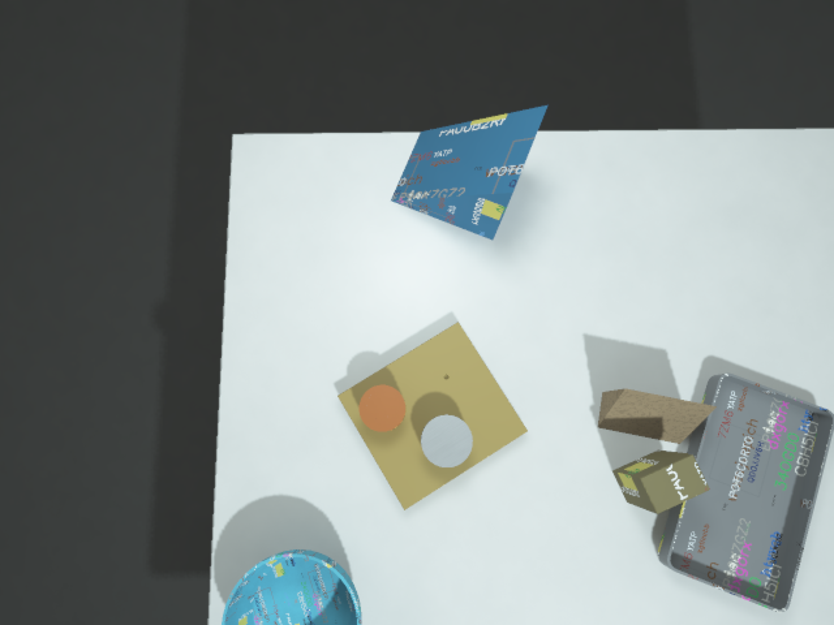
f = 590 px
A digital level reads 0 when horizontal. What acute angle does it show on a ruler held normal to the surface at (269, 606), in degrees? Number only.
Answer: 90
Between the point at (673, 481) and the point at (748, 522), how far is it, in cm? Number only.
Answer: 14
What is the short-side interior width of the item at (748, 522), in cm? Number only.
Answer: 12
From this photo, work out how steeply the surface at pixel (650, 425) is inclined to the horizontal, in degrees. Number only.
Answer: 62
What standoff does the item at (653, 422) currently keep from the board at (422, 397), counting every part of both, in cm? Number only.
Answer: 8
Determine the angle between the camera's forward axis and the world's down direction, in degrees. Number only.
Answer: 10
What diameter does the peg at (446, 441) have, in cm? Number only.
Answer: 5
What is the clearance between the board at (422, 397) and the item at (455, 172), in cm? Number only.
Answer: 11
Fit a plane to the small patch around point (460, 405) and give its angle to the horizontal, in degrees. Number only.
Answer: 0
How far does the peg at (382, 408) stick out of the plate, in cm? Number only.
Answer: 3
